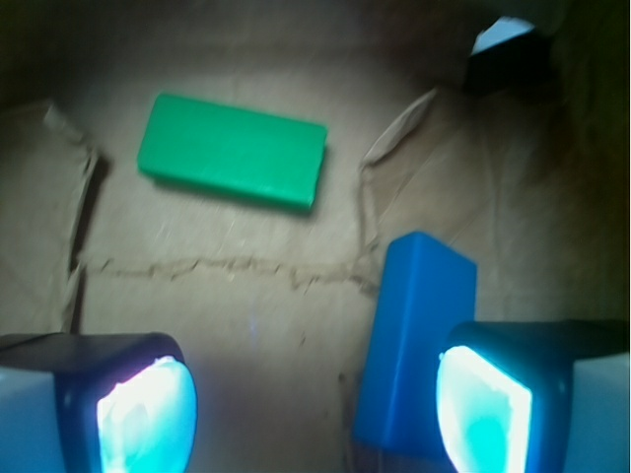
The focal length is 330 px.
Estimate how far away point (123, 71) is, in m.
0.126
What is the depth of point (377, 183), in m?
0.122
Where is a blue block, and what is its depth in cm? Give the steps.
Location: (414, 345)
Edges: (397, 454), (439, 242)
Apparent size = sqrt((439 - 397)^2 + (454 - 242)^2) = 216 px
Actual size ≈ 6.3 cm
Depth = focal length * actual size / apparent size = 330 * 6.3 / 216 = 9.6 cm
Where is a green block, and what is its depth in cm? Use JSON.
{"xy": [234, 150], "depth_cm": 11.1}
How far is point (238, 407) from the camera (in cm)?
11.2
